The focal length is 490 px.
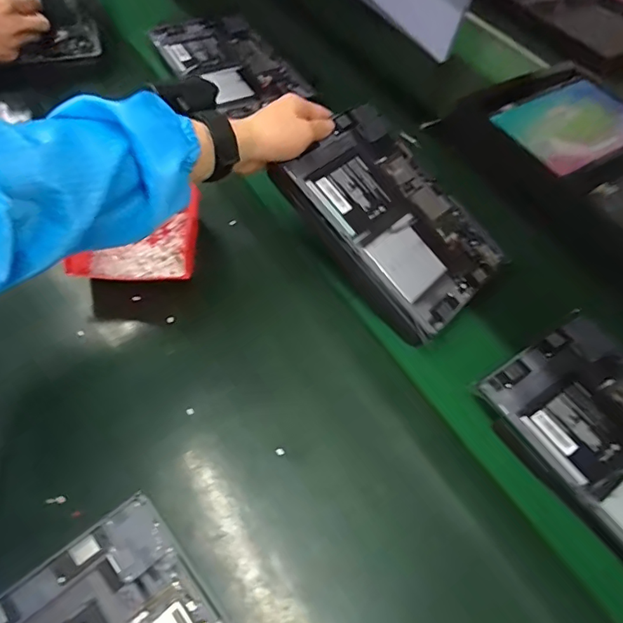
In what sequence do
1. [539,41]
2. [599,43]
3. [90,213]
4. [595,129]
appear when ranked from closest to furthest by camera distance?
[90,213], [595,129], [599,43], [539,41]

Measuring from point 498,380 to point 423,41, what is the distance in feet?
1.60

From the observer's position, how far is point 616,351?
1.674 ft

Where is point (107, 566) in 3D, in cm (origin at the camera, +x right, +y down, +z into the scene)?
(-14.8, 18.6, 35.6)

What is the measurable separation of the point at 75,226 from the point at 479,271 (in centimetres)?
41.0

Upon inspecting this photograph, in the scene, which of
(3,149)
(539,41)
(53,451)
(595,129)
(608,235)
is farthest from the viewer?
(539,41)

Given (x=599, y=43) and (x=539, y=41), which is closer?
(x=599, y=43)

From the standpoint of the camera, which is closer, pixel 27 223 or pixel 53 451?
pixel 27 223

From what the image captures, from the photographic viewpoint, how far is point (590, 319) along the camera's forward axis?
1.741 ft

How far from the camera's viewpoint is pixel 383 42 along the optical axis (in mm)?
1030

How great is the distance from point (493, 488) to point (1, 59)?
75.4 centimetres

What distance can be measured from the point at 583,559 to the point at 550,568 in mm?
27

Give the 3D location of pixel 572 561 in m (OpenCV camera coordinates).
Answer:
(0.215, 0.205, 0.404)

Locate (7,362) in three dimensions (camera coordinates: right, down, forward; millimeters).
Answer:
(-277, 46, 448)

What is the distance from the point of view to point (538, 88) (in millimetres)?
782

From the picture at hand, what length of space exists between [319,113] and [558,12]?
0.76 m

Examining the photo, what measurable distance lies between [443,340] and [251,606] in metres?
0.31

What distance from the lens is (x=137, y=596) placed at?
34.9 cm

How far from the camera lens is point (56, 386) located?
46.1 centimetres

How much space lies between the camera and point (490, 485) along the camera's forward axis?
0.45 metres

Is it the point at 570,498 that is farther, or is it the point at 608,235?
the point at 608,235

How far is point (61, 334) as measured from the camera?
0.48m

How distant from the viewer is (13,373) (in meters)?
0.45
